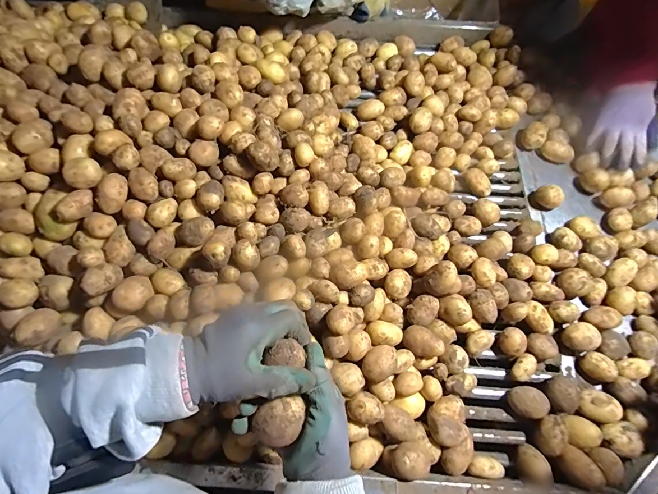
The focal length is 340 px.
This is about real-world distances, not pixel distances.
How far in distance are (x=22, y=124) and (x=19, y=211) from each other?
14.0cm

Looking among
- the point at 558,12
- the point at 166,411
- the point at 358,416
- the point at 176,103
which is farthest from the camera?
the point at 558,12

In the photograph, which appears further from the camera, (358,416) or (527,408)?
(527,408)

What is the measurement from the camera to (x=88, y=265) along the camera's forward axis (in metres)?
0.49

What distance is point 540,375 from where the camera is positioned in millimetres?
560

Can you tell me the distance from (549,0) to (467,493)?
1.29 meters

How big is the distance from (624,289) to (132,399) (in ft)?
2.39

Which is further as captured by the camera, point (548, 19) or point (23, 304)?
point (548, 19)

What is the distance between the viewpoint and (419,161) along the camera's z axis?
69.0 centimetres

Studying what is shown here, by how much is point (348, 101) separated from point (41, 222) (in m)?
0.63

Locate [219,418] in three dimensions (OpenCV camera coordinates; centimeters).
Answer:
(-15.6, 24.3, 47.9)

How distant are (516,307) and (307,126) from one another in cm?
47.1

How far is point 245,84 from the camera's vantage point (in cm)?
65.7

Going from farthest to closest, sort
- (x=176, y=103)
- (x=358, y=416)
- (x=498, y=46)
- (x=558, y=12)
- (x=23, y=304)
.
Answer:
(x=558, y=12) > (x=498, y=46) > (x=176, y=103) > (x=23, y=304) > (x=358, y=416)

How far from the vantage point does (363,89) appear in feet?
2.69

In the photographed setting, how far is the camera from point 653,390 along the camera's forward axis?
0.54 m

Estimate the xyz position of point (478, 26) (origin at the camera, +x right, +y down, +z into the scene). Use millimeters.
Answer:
(376, -554, 852)

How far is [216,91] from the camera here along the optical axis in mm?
607

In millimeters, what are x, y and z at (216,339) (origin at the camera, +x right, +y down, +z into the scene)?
(-107, 89, 324)

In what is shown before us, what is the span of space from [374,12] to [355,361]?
2.629ft

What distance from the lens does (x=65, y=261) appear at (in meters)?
0.52

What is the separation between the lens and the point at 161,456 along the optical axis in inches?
18.19

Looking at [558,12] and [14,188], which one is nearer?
[14,188]
